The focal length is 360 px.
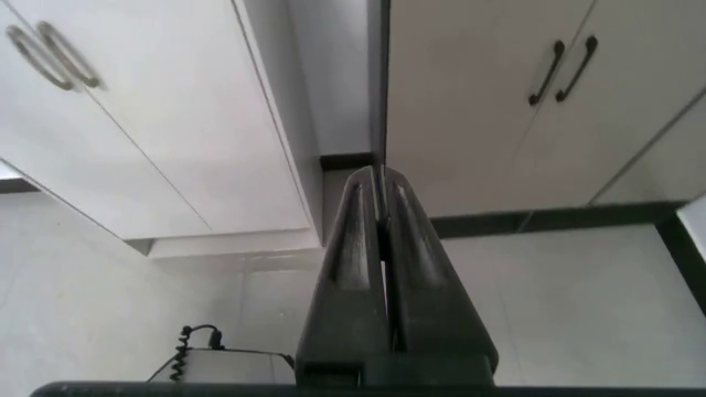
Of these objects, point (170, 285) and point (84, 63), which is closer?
point (84, 63)

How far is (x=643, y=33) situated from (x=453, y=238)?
665 mm

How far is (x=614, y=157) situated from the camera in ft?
2.97

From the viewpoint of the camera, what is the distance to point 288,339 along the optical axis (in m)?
0.98

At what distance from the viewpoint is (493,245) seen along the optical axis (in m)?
1.07

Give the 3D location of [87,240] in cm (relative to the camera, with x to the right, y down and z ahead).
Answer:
(-78.5, 13.1, 108.6)

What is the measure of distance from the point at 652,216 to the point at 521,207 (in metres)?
0.39

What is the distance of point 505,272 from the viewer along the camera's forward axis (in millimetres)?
1042

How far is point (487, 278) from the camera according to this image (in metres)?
1.04

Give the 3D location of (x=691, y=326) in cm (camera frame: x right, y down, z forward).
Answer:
(94.6, 35.7, 98.2)

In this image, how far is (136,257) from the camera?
1.07m

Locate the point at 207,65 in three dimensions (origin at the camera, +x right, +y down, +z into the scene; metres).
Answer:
(-0.231, -0.217, 0.594)

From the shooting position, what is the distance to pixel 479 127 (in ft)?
2.69

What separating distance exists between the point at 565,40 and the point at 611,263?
0.76 m

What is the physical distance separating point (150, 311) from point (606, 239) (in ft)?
4.43

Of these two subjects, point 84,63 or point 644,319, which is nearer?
point 84,63

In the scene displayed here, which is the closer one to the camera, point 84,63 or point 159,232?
point 84,63

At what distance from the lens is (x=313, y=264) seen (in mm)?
1052

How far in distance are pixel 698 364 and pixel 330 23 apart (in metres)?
1.30

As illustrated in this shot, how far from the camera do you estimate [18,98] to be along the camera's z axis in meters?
0.64

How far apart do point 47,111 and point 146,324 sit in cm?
61.3
